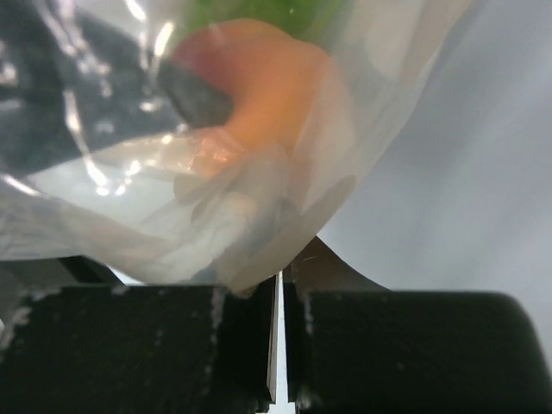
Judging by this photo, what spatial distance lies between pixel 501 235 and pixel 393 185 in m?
0.050

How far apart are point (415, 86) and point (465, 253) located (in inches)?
3.12

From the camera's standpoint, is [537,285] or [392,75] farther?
[392,75]

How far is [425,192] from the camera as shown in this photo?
15.9 centimetres

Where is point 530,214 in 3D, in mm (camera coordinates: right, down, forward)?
(100, 7, 142)

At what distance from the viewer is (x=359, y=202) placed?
0.564 ft

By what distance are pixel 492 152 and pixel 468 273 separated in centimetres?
5.4

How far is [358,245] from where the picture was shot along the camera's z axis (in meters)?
0.172

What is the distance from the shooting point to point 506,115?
146 mm

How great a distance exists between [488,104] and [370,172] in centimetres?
5.7

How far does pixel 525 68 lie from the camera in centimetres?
14.3

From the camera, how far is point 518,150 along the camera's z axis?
5.65 inches

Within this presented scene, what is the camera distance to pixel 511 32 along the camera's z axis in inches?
5.73

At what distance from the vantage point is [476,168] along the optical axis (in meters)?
0.150

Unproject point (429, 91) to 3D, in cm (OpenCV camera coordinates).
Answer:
(6.5, -4.9, 15.9)

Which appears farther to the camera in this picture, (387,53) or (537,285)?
(387,53)

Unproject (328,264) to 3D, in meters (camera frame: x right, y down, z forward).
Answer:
(0.010, 0.016, 0.084)

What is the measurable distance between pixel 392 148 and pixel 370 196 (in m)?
0.025

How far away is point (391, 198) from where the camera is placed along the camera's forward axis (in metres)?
0.166

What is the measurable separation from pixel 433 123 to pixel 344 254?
75 millimetres

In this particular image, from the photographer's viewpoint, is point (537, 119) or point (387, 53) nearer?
point (537, 119)
